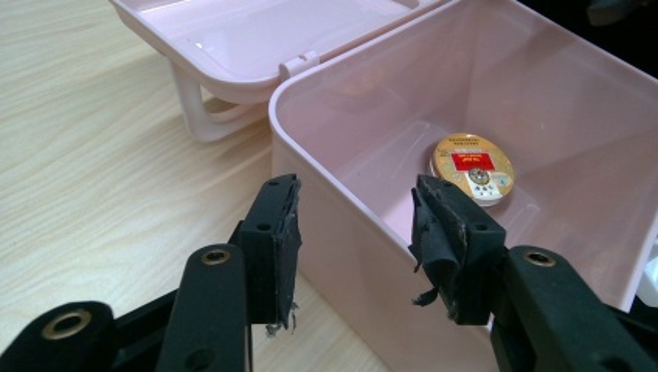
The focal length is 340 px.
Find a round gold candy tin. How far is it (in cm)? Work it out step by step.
Pixel: (469, 161)
Edges: (440, 144), (510, 189)
Size in the image = √((510 − 440)² + (189 − 144)²) = 83 px
Physical size ≈ 6.8 cm
Distance from the camera = focal length × physical size ÷ size in the image = 340 × 6.8 ÷ 83 = 27.9 cm
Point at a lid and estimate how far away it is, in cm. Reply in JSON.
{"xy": [228, 39], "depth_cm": 22.4}
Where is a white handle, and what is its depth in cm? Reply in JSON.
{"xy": [211, 126], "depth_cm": 25.7}
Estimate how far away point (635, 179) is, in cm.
23.0
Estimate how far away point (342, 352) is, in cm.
21.3
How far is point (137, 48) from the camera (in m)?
0.331
